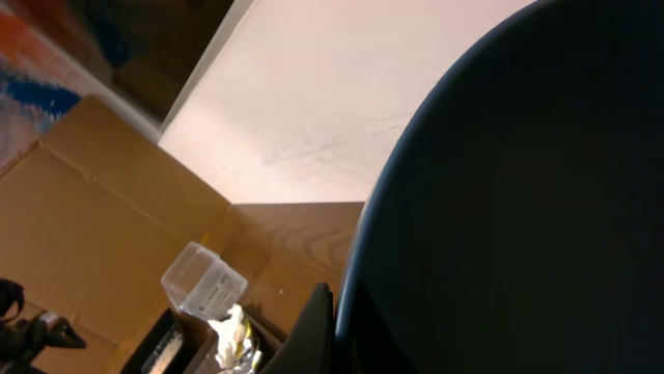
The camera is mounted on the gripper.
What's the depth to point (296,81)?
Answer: 44.8 centimeters.
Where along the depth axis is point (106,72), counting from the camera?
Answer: 108.4 centimeters.
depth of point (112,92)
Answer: 113.4 centimeters.
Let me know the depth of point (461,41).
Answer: 27.9 centimeters.
